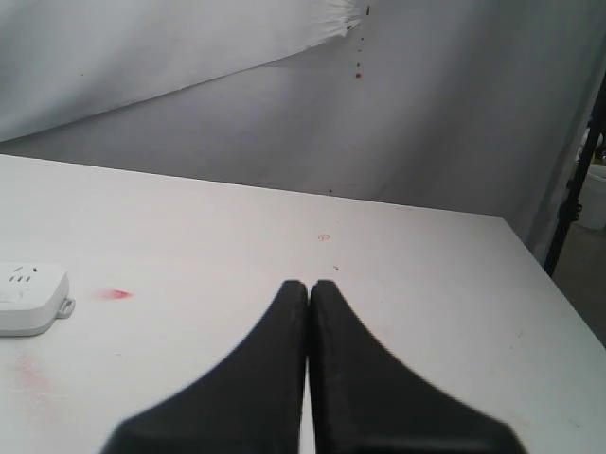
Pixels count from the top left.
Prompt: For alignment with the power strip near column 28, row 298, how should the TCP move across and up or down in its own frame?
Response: left by 215 millimetres, down by 124 millimetres

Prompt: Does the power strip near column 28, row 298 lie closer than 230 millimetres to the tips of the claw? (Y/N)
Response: N

